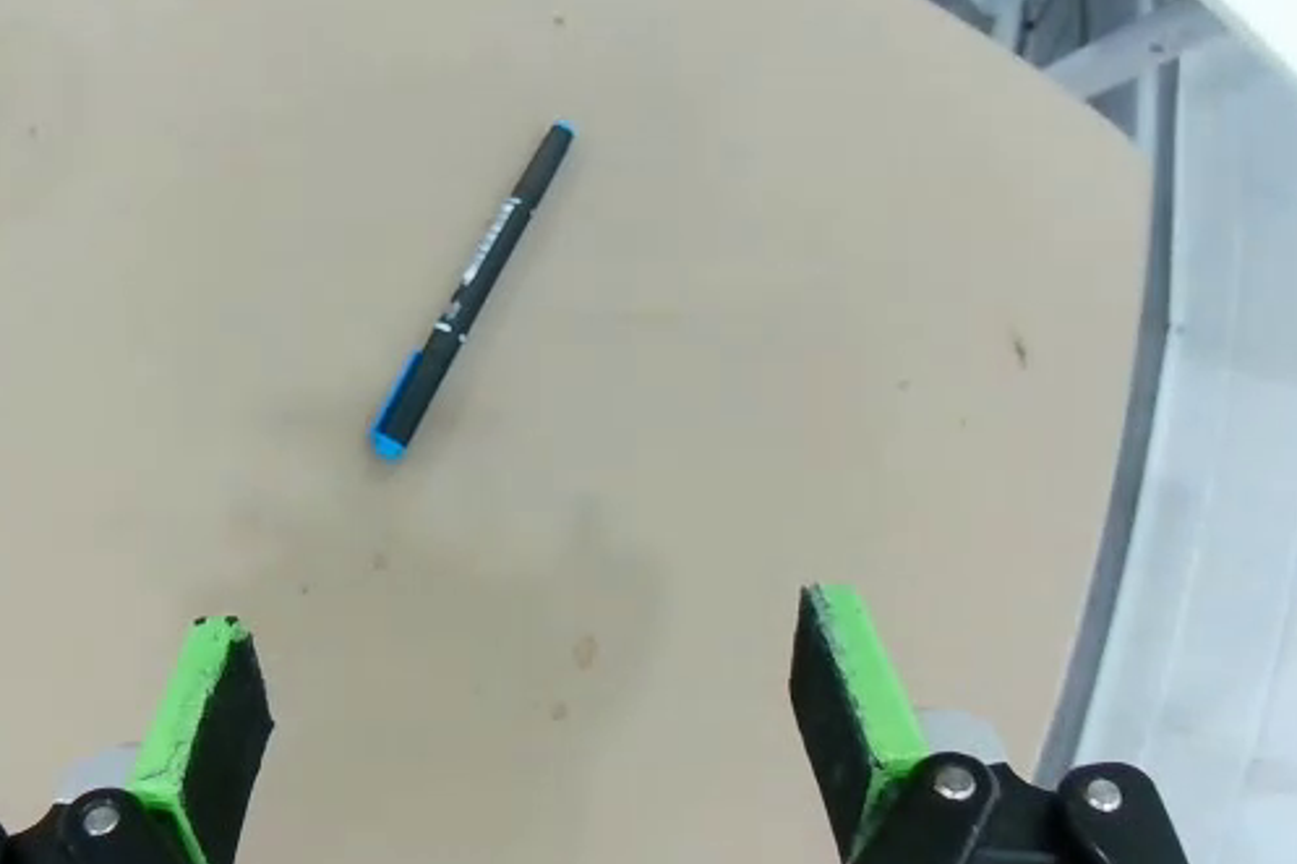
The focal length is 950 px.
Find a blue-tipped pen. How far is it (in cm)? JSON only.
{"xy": [473, 291], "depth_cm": 31.5}
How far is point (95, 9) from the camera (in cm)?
30.2
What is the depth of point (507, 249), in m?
0.319
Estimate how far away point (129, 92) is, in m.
0.303
